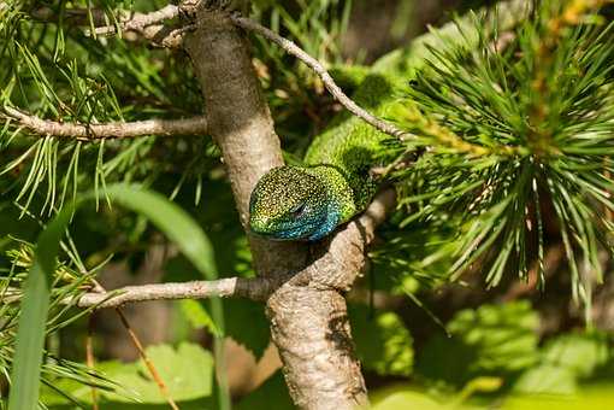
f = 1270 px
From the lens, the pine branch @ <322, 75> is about 35.5 centimeters away.
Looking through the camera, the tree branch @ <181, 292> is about 37.0 centimeters away.
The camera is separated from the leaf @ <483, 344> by 48.2 centimeters.
